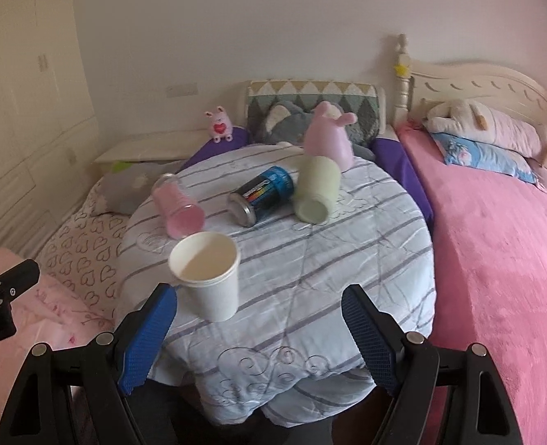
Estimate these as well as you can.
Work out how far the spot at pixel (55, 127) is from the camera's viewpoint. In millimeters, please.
Approx. 1239mm
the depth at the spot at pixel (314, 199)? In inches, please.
Approx. 14.7in
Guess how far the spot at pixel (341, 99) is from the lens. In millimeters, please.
Approx. 1067mm
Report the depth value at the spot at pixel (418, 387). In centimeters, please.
Approx. 5.2cm
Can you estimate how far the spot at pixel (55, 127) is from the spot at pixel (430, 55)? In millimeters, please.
Approx. 2454mm
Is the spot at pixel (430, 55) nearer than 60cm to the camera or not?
No
